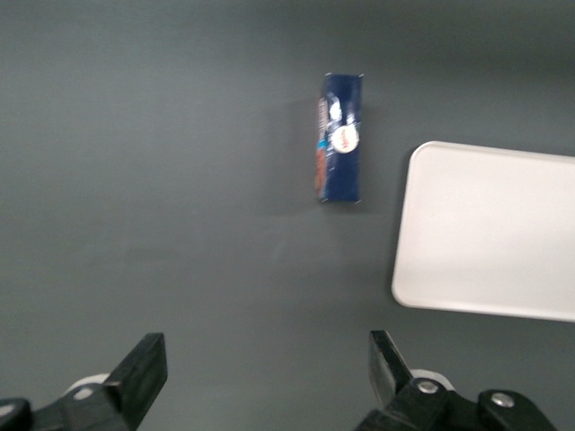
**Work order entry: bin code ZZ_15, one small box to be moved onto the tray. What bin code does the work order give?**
The work order gives the bin code ZZ_15.

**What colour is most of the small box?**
The small box is mostly dark blue.

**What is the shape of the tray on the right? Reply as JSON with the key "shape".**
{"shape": "rectangle with rounded corners"}

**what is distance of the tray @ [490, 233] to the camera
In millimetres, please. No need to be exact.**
about 558 millimeters

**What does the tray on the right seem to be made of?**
Smooth plastic

